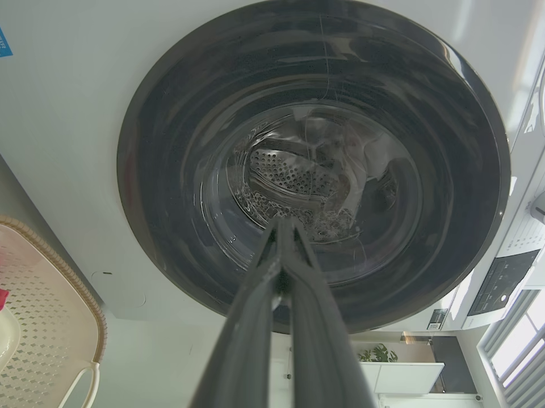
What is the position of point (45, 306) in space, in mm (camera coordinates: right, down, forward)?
(-352, 160, 418)

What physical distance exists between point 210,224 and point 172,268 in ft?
0.31

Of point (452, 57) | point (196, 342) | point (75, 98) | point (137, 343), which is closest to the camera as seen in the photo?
point (452, 57)

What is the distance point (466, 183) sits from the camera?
0.31 meters

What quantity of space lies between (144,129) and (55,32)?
14.5cm

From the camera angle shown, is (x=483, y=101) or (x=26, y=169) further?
(x=26, y=169)

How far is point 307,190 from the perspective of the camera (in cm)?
42.1

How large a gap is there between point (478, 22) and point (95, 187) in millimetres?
508

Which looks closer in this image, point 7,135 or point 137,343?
point 7,135

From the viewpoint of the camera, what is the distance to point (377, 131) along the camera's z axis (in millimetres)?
324

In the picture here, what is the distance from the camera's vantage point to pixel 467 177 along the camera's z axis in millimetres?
301

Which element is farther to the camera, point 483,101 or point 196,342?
point 196,342

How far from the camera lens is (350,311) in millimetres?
455

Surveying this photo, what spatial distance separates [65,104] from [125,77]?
0.10 metres

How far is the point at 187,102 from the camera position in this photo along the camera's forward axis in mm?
307

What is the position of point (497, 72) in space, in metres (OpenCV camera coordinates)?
(0.228, -0.134, 0.270)

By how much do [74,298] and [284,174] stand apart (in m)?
0.37

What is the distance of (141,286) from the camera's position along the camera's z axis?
534mm

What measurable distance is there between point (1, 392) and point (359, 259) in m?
0.58

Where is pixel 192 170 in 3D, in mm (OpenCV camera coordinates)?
(-103, -44, 367)

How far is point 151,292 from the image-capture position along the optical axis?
21.25 inches

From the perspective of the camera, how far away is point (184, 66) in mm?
284

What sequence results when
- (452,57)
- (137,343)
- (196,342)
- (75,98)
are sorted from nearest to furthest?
(452,57) → (75,98) → (137,343) → (196,342)
